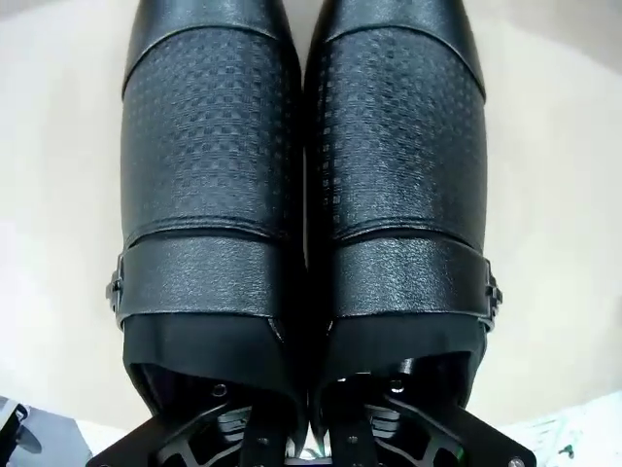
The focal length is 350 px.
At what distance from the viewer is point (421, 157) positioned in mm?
108

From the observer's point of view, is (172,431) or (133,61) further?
(133,61)

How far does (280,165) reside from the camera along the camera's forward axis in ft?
0.361

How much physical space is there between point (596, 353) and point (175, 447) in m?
0.362

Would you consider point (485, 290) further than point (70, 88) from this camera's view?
No

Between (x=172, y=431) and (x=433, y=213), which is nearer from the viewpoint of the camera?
(x=172, y=431)

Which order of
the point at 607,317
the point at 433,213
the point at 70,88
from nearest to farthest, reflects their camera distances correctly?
1. the point at 433,213
2. the point at 70,88
3. the point at 607,317

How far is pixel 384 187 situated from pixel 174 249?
0.217 ft

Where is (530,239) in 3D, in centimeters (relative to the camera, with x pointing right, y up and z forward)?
(14.6, 0.0, 20.3)

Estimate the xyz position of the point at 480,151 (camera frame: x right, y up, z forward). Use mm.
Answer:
(64, 33, 120)

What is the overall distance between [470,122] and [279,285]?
0.089 m

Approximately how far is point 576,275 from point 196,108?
10.83 inches

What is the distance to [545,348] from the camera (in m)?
0.237

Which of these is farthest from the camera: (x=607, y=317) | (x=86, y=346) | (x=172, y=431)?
(x=607, y=317)

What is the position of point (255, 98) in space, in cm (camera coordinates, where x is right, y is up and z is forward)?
(-1.8, 4.5, 10.7)

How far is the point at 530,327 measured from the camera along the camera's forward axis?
0.227 m

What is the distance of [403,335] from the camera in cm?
9.8

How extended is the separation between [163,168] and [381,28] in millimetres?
88

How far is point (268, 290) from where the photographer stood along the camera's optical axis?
3.95 inches

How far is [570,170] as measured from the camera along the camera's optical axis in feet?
0.617

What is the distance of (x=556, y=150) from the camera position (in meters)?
0.183

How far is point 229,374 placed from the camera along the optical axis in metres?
0.090

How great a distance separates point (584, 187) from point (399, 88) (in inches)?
7.25
